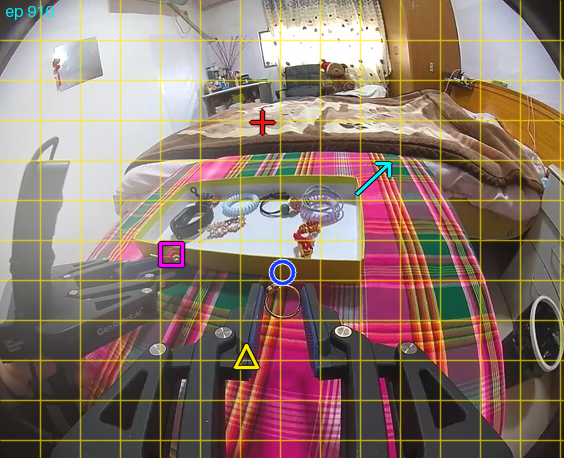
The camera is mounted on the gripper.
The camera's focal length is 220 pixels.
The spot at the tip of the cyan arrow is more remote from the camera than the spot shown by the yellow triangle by 0.285 m.
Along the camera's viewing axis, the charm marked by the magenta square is 0.212 m out.
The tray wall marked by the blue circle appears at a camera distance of 0.197 m.
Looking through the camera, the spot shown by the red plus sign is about 0.955 m away.
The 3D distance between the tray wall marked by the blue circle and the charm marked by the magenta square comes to 0.121 m.
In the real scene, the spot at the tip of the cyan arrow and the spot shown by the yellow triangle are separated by 0.401 m, point to point.
